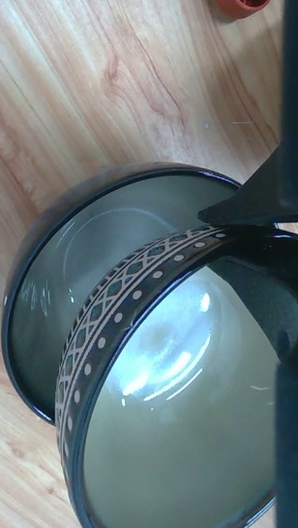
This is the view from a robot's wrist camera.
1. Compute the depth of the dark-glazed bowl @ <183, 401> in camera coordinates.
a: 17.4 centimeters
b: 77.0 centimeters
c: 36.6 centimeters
a
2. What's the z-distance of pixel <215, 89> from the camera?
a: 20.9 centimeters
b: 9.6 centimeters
a
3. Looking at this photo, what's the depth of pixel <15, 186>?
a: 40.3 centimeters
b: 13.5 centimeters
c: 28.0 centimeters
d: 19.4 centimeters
d
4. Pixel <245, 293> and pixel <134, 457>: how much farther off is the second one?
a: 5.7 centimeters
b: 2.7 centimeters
a
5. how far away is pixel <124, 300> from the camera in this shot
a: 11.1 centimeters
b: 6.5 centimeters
a
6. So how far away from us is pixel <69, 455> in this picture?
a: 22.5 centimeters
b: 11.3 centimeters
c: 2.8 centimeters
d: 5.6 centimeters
b
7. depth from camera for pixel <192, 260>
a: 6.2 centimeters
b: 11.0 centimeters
b
